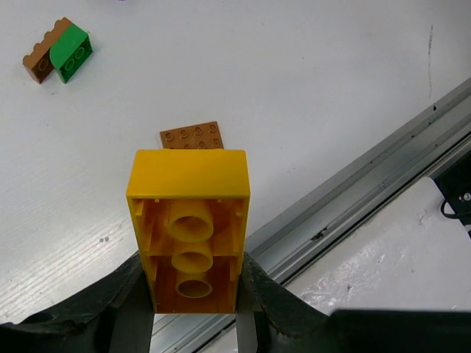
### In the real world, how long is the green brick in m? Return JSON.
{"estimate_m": 0.047}

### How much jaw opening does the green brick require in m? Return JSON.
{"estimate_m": 0.032}

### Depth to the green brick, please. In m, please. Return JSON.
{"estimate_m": 0.336}

